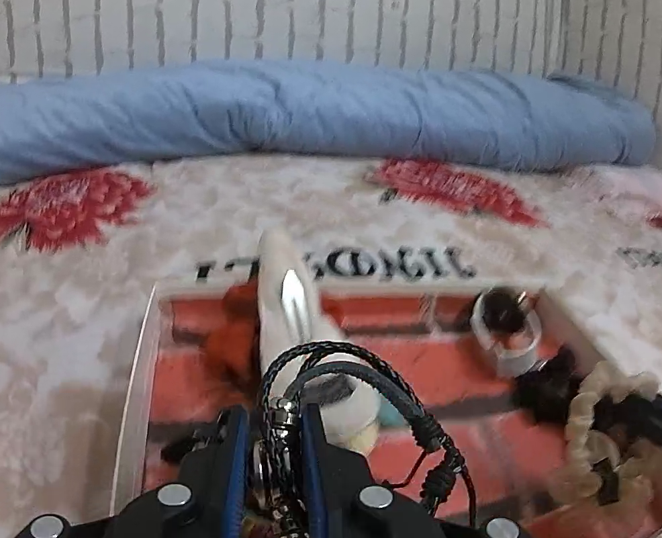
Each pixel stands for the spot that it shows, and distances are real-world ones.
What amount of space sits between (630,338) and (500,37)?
3.715ft

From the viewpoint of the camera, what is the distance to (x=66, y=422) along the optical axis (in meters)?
0.188

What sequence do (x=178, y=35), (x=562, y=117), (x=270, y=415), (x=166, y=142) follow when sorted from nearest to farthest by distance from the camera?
1. (x=270, y=415)
2. (x=166, y=142)
3. (x=562, y=117)
4. (x=178, y=35)

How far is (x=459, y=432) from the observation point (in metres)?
0.229

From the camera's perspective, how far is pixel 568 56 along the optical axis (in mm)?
1121

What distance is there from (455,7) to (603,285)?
3.243ft

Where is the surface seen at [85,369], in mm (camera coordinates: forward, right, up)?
(227, -156, -62)

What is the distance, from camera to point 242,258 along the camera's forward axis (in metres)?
0.372

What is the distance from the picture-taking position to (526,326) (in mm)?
289

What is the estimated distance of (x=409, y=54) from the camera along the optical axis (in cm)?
106.2

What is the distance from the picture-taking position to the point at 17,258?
33.0 centimetres

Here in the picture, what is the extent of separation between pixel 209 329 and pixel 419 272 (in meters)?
0.207

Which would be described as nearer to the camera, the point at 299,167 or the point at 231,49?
the point at 299,167

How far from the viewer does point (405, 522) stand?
65 mm

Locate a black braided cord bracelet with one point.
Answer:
(340,358)

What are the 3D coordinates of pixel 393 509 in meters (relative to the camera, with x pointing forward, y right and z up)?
(0.069, 0.013, -0.045)

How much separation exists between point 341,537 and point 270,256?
0.176 m
